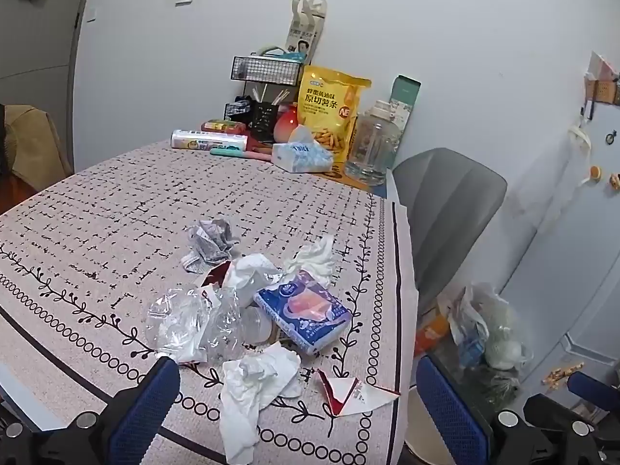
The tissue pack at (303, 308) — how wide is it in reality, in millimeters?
68
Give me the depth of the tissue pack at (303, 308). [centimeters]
24
